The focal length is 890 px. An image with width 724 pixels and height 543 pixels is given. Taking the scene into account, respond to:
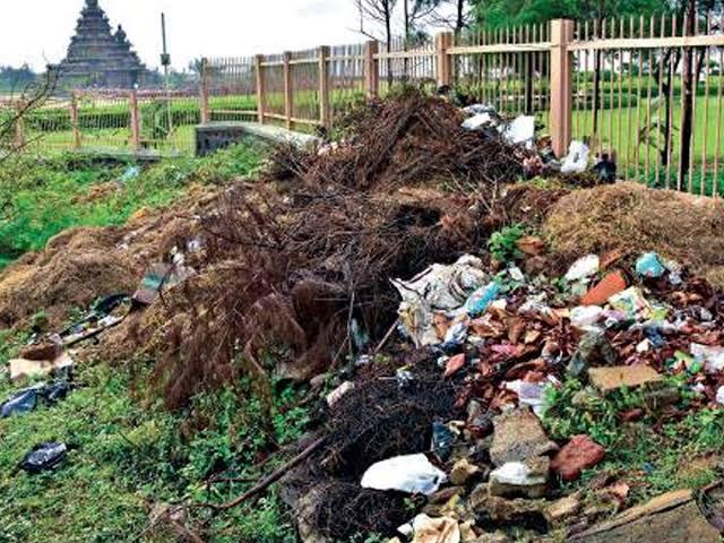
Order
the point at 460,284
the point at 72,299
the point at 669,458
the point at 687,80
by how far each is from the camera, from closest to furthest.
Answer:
the point at 669,458 → the point at 460,284 → the point at 687,80 → the point at 72,299

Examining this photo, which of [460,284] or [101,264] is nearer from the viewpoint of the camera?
[460,284]

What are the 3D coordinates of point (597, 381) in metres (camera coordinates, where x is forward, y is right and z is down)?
(4.45, 1.18, 0.55)

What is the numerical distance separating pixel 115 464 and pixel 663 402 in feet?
11.7

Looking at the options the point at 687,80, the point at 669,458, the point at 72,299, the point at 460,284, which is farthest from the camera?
the point at 72,299

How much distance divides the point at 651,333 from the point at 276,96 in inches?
538

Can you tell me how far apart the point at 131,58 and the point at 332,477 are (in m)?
60.5

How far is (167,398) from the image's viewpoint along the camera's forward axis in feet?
20.4

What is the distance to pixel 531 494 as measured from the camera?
3957mm

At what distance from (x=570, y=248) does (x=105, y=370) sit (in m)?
3.90

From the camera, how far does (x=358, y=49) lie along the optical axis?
13398 mm

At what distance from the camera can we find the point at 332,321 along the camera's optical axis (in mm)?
6070

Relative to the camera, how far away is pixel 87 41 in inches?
2341

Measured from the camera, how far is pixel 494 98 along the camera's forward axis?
32.2 feet

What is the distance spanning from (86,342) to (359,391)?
4.12 metres

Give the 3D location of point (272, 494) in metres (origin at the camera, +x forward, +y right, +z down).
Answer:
(4.95, -0.50, 1.24)

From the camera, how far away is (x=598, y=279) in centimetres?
573

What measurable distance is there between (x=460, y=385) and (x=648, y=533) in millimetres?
1710

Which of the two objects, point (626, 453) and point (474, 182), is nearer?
point (626, 453)

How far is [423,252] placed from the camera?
656 cm

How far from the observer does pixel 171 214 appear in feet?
37.5

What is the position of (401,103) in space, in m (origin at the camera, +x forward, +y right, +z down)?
(8.88, 0.39, -1.67)

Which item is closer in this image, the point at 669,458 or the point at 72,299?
the point at 669,458
